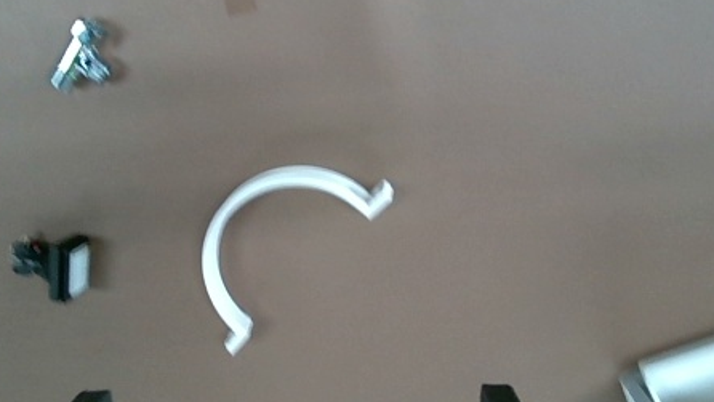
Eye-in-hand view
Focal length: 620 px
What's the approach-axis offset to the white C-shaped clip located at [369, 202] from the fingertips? 33.4 cm
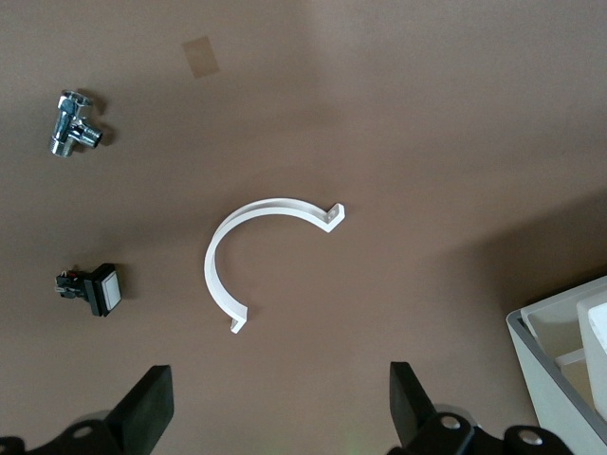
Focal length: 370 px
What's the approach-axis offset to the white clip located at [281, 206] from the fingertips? 22.6 cm
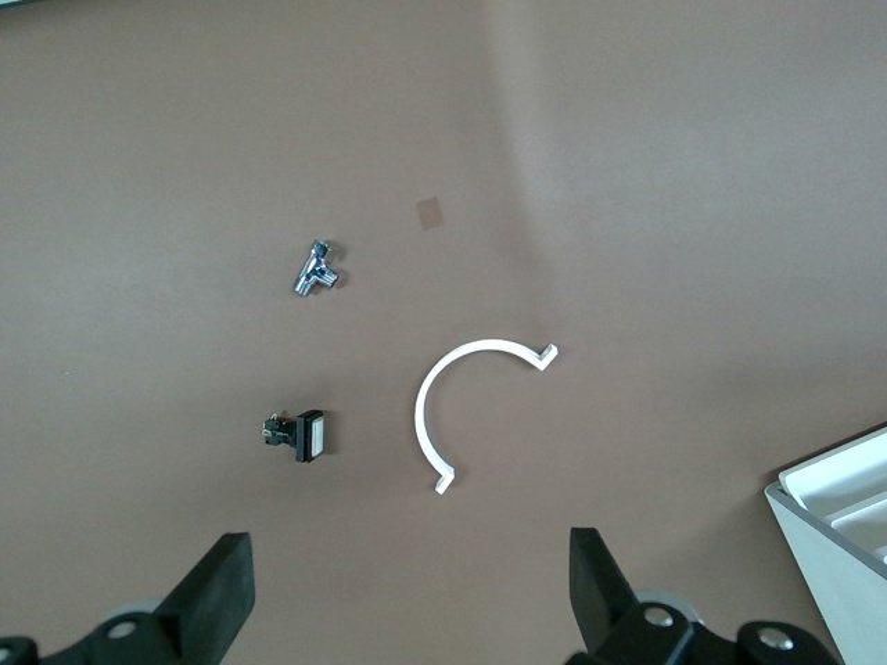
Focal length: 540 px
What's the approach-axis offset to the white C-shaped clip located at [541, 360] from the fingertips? 39.3 cm
